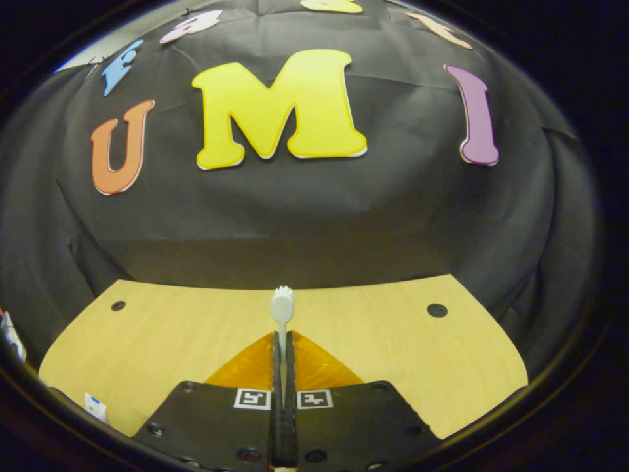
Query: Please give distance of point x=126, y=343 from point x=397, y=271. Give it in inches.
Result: approx. 27.1 inches
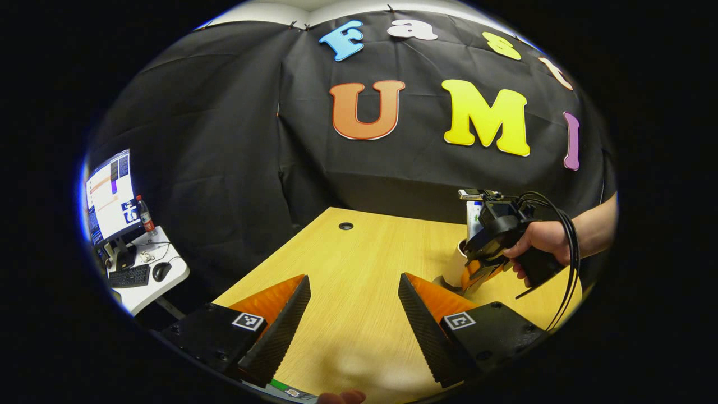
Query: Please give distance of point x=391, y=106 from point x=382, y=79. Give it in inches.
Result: approx. 5.5 inches
